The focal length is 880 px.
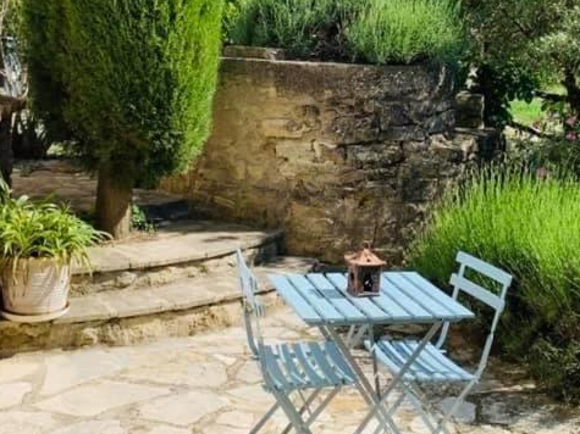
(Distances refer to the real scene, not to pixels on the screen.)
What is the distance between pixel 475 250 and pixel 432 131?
6.21 ft

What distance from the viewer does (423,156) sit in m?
7.23

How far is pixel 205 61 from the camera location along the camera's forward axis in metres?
6.22

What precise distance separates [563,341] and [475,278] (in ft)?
2.57

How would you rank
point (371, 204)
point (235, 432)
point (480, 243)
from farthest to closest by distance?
point (371, 204) > point (480, 243) > point (235, 432)

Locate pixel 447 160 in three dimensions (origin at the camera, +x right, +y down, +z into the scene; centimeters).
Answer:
(132, -48, 729)

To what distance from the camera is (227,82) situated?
720cm

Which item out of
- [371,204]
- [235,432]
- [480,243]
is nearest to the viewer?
[235,432]

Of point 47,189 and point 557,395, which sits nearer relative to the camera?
point 557,395

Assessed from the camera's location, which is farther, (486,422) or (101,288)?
(101,288)

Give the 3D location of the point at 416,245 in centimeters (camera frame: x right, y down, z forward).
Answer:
(94, 21, 646)

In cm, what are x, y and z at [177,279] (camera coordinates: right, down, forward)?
(-76, 42, 612)

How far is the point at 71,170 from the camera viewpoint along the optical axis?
8518mm

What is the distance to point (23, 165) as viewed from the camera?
27.9 feet

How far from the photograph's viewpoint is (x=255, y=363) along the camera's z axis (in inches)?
209

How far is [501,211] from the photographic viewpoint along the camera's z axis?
576 cm

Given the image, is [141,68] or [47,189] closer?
[141,68]

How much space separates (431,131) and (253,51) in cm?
163

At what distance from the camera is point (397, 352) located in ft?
13.6

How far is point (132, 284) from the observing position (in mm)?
5915

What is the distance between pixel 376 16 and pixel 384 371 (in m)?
3.30

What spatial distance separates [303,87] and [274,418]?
3.21m

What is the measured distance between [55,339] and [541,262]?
2.92 meters
